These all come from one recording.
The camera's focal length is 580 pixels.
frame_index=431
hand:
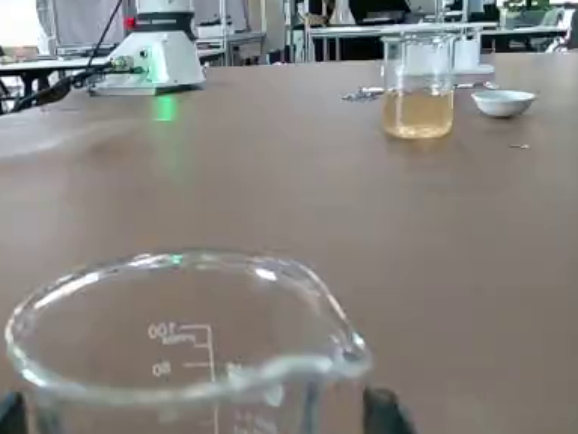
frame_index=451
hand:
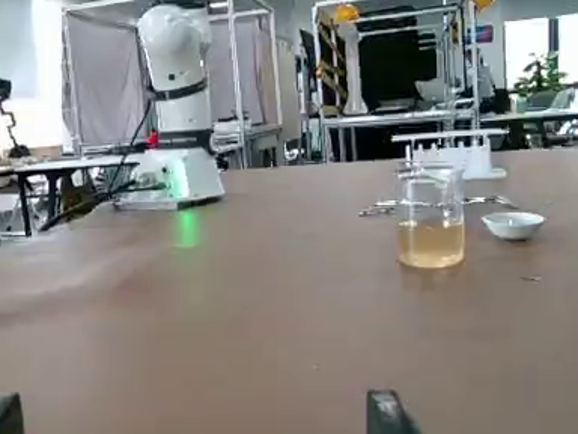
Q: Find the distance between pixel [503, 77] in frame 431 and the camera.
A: 109.1 cm
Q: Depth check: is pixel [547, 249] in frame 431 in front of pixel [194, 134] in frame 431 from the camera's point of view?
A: Yes
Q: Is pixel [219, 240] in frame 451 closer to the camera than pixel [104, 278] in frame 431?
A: No
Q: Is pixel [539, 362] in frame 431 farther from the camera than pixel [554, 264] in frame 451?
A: No
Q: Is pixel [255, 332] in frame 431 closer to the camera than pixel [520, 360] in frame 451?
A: Yes
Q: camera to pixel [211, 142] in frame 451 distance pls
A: 121.0 cm
